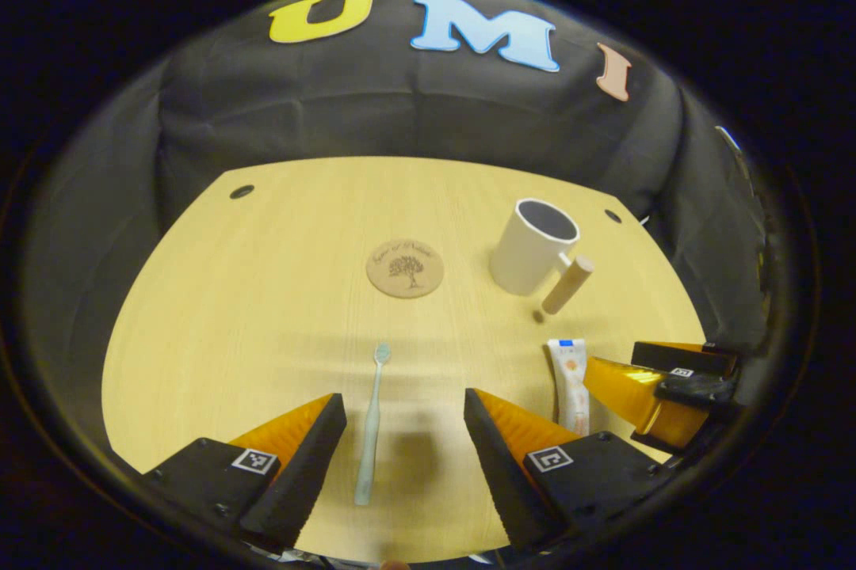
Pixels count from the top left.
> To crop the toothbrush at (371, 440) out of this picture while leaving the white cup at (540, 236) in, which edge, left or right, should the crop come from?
left
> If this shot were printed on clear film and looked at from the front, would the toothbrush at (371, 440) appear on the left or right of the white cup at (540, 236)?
left
